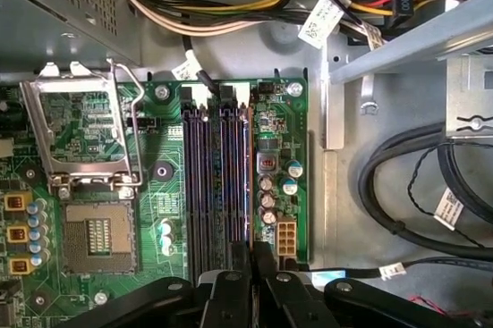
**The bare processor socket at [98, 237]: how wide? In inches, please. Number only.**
1.6

